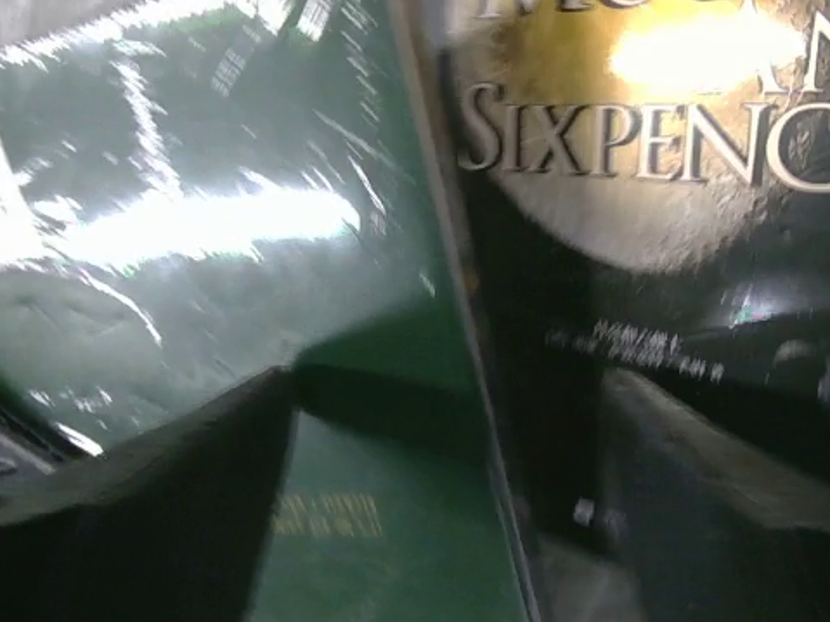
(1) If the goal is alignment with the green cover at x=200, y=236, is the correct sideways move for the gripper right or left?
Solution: Left.
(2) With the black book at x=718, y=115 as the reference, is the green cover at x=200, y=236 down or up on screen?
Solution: Down.
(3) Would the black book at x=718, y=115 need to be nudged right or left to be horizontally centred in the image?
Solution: Left.
